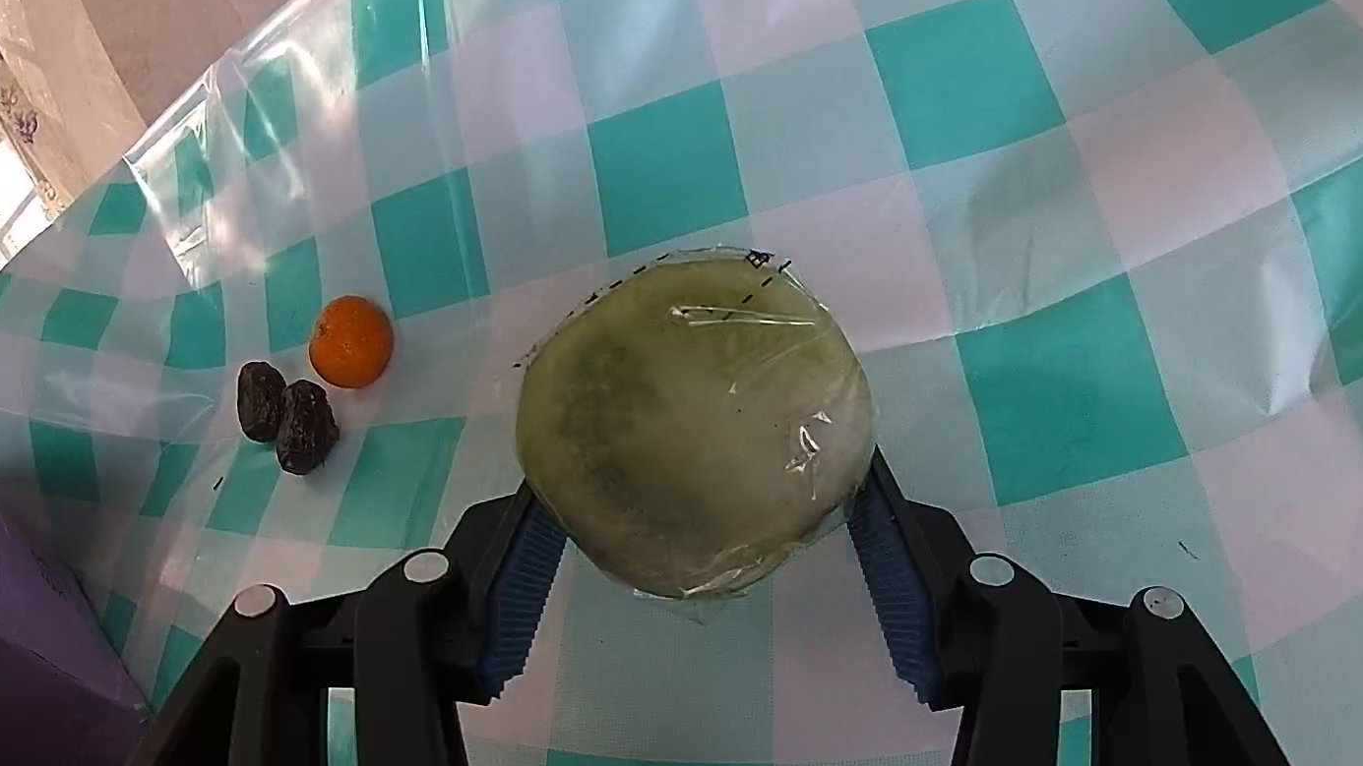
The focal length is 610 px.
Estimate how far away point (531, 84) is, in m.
0.23
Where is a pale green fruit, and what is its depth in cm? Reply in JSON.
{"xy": [696, 420], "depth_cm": 9.5}
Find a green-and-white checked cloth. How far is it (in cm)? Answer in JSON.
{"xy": [1095, 83], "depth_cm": 16.1}
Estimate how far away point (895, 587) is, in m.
0.08
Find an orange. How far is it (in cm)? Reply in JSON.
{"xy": [351, 335], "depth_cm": 23.1}
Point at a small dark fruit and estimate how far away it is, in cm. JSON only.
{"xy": [308, 433], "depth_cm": 20.8}
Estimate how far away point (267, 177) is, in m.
0.28
